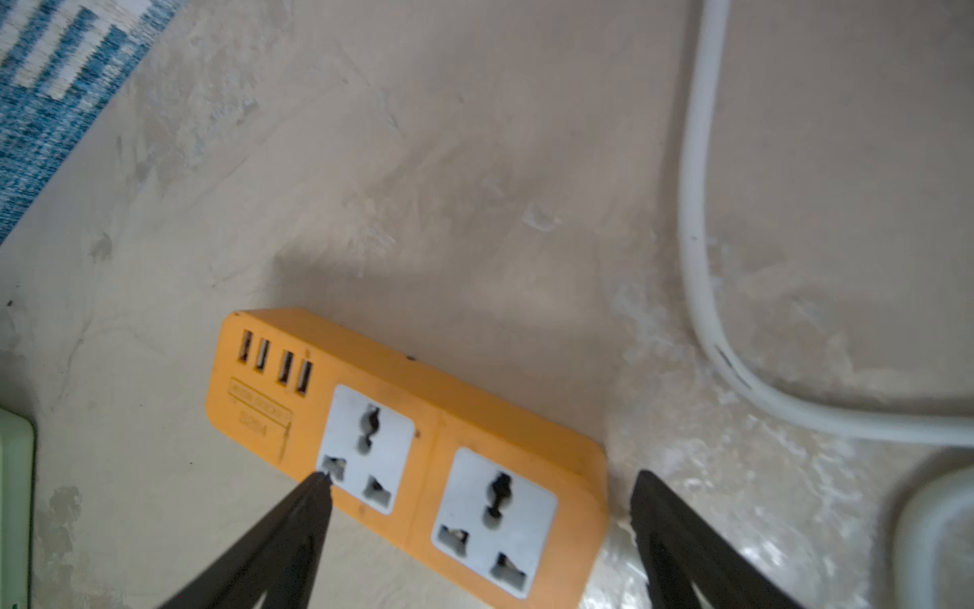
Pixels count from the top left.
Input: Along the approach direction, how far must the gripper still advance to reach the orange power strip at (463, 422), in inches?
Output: 0.9 in
